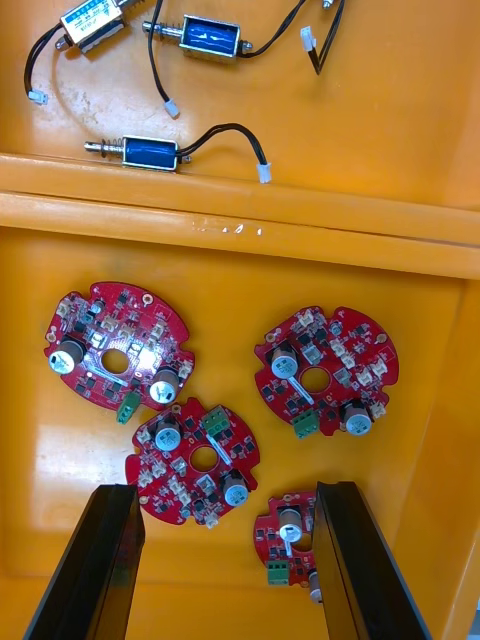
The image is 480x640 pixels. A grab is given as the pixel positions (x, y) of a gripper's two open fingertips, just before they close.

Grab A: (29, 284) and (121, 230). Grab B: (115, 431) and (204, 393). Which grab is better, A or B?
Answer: B

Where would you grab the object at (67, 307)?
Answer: [[111, 434], [210, 388]]

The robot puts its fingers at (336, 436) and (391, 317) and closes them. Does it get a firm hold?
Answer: Yes

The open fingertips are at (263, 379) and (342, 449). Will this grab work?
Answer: Yes

